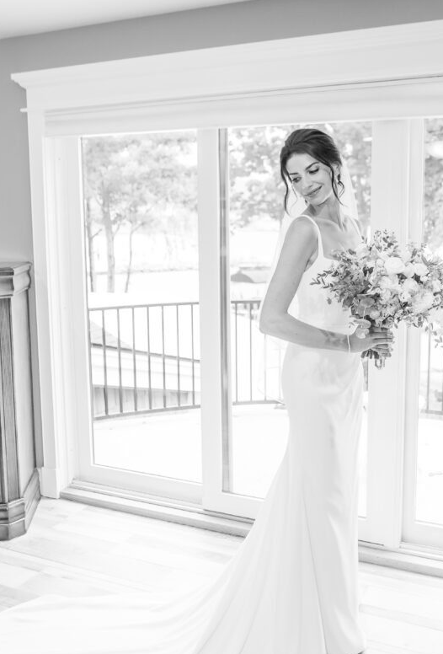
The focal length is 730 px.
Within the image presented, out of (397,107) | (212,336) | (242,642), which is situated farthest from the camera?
(212,336)

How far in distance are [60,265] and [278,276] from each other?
5.89ft

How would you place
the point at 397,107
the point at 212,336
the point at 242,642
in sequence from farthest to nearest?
1. the point at 212,336
2. the point at 397,107
3. the point at 242,642

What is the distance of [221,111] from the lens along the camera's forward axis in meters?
3.23

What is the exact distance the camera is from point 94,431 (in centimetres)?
403

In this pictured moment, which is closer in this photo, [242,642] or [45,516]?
[242,642]

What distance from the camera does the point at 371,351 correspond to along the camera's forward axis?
2.32 meters

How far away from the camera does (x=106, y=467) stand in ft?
13.1

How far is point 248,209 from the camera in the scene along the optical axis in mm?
3389

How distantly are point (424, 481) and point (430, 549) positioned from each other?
0.97 ft

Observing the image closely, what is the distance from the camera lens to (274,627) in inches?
91.0

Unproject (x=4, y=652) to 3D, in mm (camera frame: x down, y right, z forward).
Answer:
(1113, -742, 2422)

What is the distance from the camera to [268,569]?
2390 mm

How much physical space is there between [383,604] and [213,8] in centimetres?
259

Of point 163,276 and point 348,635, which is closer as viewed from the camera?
point 348,635

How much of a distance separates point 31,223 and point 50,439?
1152 millimetres

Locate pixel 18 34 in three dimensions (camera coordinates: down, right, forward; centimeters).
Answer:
(-145, -101, 364)

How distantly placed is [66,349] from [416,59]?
2232mm

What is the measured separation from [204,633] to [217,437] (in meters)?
1.32

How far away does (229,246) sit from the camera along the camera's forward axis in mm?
3445

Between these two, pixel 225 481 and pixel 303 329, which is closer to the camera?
pixel 303 329

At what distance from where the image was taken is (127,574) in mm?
3079

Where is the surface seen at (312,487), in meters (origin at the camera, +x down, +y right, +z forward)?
(0.53, 0.30, 2.37)
